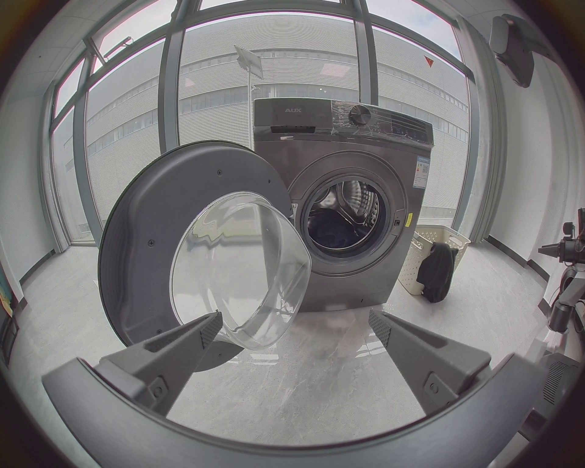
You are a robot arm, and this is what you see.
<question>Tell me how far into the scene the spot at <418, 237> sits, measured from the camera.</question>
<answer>Estimated at 688 millimetres.</answer>
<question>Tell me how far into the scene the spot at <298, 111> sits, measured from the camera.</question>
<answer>Estimated at 355 millimetres.</answer>
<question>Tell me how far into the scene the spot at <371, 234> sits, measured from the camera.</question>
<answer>Estimated at 601 millimetres.</answer>
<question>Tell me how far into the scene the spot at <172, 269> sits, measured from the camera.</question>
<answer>Estimated at 164 millimetres.</answer>
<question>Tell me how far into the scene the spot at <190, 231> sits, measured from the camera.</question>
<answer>Estimated at 182 millimetres.</answer>
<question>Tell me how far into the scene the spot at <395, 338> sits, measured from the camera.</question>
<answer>Estimated at 67 millimetres.</answer>
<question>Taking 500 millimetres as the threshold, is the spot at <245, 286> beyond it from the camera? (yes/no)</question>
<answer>no</answer>
